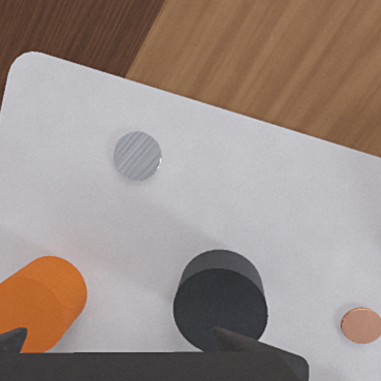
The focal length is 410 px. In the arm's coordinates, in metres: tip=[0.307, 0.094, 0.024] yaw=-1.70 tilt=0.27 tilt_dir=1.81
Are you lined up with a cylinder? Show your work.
Cylinder: at (39, 302)
Going straight down, the gripper lands at: (145, 284)
Error right in the image ~ -0.045 m
Error up in the image ~ -0.001 m
Image right, in the arm's axes = (cos(yaw), sin(yaw)) = (cos(-1.70), sin(-1.70)) = (-0.129, -0.992)
Image up, in the arm's axes = (-sin(yaw), cos(yaw)) = (0.992, -0.129)
Move = error right * image right + error up * image up = -0.045 * (-0.129, -0.992) + (-0.001) * (0.992, -0.129) = (0.005, 0.045) m
Target = tip + move = (0.307, 0.094) + (0.005, 0.045) = (0.312, 0.139) m
Length of the move = sqrt(0.005**2 + 0.045**2) = 0.045 m
Lined up (within 0.02 m)? 0.045 >= 0.02, so no
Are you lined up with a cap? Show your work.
Cap: at (219, 299)
Going straight down, the gripper lands at: (145, 284)
Error right in the image ~ 0.039 m
Error up in the image ~ 0.008 m, ignoring height (the point only appears below the landing spot because of the viewpoint)
Image right, in the arm's axes = (cos(yaw), sin(yaw)) = (cos(-1.70), sin(-1.70)) = (-0.129, -0.992)
Image up, in the arm's axes = (-sin(yaw), cos(yaw)) = (0.992, -0.129)
Move = error right * image right + error up * image up = 0.039 * (-0.129, -0.992) + 0.008 * (0.992, -0.129) = (0.003, -0.040) m
Target = tip + move = (0.307, 0.094) + (0.003, -0.040) = (0.310, 0.054) m
Length of the move = sqrt(0.003**2 + (-0.040)**2) = 0.040 m
Lined up (within 0.02 m)? 0.040 >= 0.02, so no
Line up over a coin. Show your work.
Coin: at (137, 155)
Going straight down, the gripper lands at: (145, 284)
Error right in the image ~ -0.004 m
Error up in the image ~ 0.069 m
Image right, in the arm's axes = (cos(yaw), sin(yaw)) = (cos(-1.70), sin(-1.70)) = (-0.129, -0.992)
Image up, in the arm's axes = (-sin(yaw), cos(yaw)) = (0.992, -0.129)
Move = error right * image right + error up * image up = -0.004 * (-0.129, -0.992) + 0.069 * (0.992, -0.129) = (0.069, -0.005) m
Target = tip + move = (0.307, 0.094) + (0.069, -0.005) = (0.376, 0.089) m
Length of the move = sqrt(0.069**2 + (-0.005)**2) = 0.069 m
Already lined up (within 0.02 m)? 0.069 >= 0.02, so no
